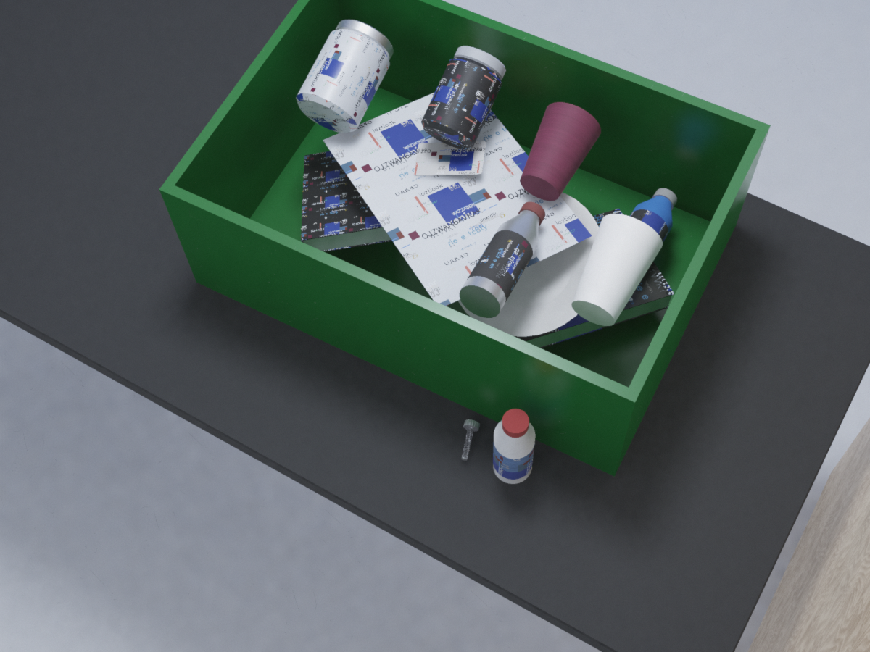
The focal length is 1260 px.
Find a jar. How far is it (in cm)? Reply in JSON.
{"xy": [345, 76], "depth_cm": 153.2}
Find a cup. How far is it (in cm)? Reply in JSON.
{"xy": [558, 149], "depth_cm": 149.2}
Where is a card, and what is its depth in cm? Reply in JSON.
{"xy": [449, 159], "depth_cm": 155.6}
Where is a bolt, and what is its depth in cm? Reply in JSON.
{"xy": [470, 429], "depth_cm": 153.5}
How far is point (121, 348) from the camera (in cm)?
161.5
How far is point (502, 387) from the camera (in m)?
1.46
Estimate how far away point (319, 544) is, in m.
2.21
